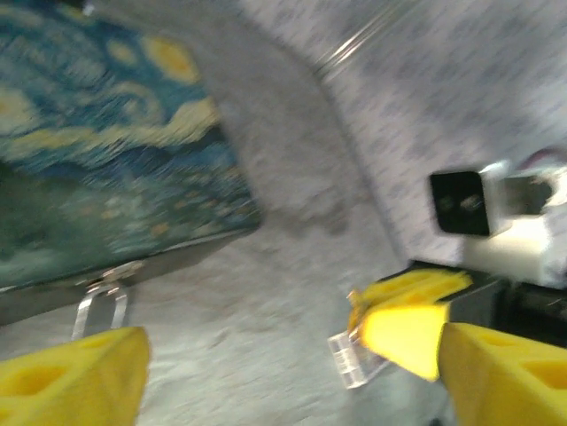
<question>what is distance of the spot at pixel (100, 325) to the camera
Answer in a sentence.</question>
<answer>Its depth is about 23.6cm.</answer>
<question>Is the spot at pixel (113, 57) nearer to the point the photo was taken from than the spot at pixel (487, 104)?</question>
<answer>Yes</answer>
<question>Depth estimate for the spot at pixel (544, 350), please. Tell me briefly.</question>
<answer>Roughly 7.3cm from the viewpoint.</answer>
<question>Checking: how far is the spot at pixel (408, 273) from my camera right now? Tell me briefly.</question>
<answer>Somewhere near 20.4cm.</answer>
